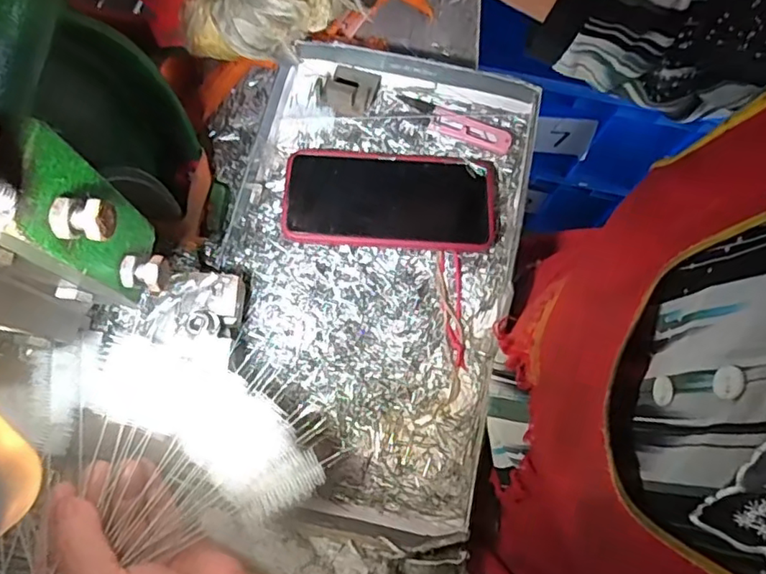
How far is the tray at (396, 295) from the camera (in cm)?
43.0
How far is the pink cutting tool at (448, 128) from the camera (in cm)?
47.4
